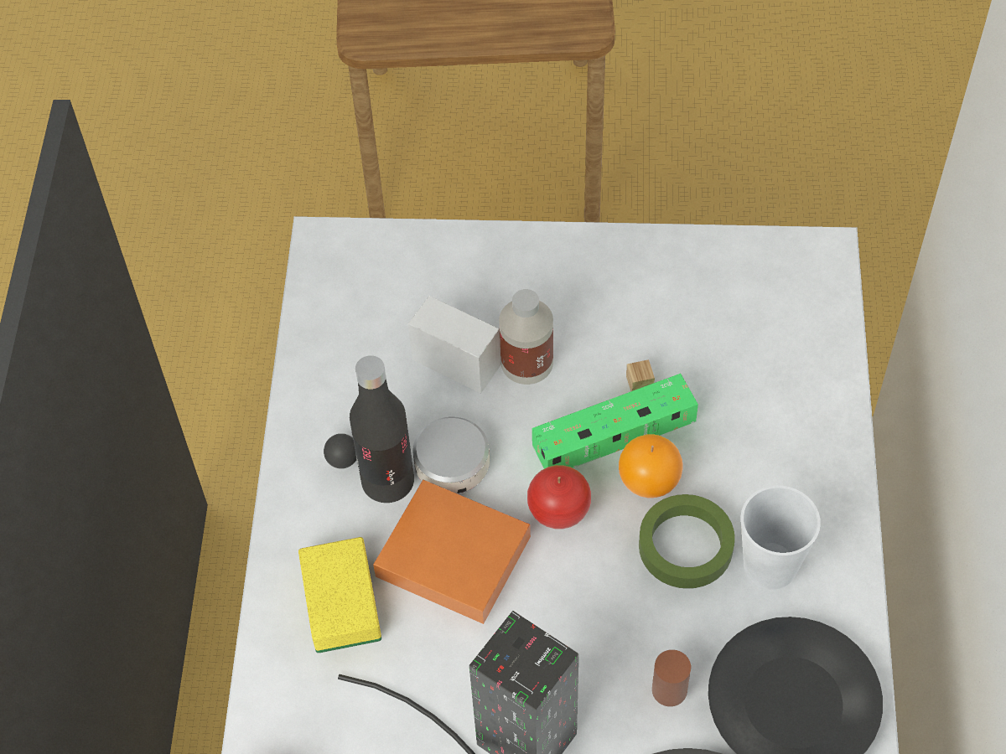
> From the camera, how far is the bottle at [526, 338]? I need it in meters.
2.00 m
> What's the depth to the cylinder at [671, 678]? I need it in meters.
1.81 m
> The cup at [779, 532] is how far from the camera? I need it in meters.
1.94 m
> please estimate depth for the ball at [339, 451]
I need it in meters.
1.99 m
